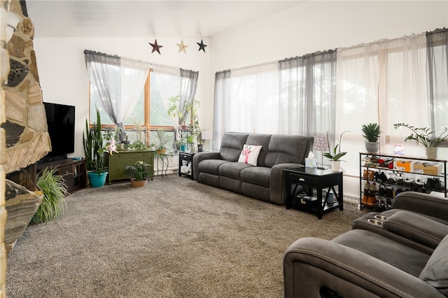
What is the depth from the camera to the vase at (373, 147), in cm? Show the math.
Edges: (365, 146), (379, 146)
True size across the view ≈ 19.0 cm
Size in the image = 379 − 365 = 14 px
Focal length ≈ 260 px
Depth = focal length × true size ÷ size in the image = 260 × 19.0 ÷ 14 = 352.9 cm
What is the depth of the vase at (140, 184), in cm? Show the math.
Edges: (130, 182), (146, 183)
True size across the view ≈ 29.5 cm
Size in the image = √((146 − 130)² + (183 − 182)²) = 16 px
Depth = focal length × true size ÷ size in the image = 260 × 29.5 ÷ 16 = 479.4 cm
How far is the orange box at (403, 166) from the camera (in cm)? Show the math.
Edges: (394, 165), (413, 167)
True size across the view ≈ 23.7 cm
Size in the image = √((413 − 394)² + (167 − 165)²) = 19 px
Depth = focal length × true size ÷ size in the image = 260 × 23.7 ÷ 19 = 324.3 cm
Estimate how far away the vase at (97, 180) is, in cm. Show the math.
Edges: (87, 173), (107, 173)
True size across the view ≈ 35.8 cm
Size in the image = 107 − 87 = 20 px
Depth = focal length × true size ÷ size in the image = 260 × 35.8 ÷ 20 = 465.4 cm
